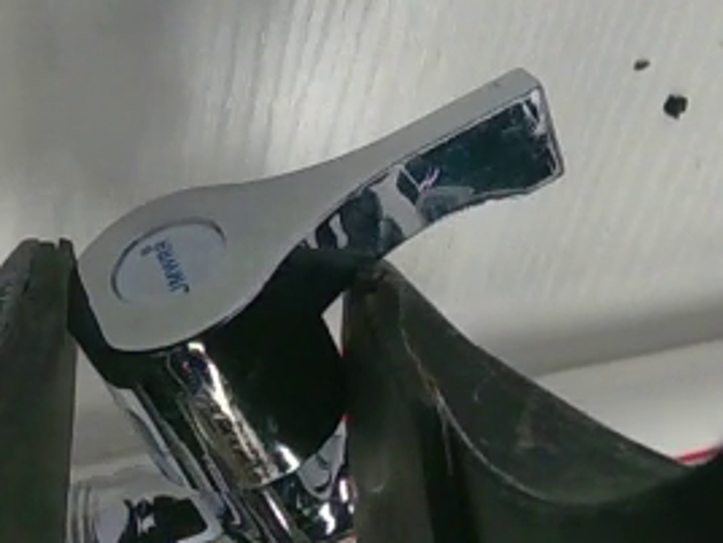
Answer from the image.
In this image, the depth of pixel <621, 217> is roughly 0.220 m.
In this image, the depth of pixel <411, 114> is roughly 0.190 m.
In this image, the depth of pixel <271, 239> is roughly 0.130 m.
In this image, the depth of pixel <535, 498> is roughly 0.064 m.
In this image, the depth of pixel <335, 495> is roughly 0.140 m.
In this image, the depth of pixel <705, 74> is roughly 0.212 m.
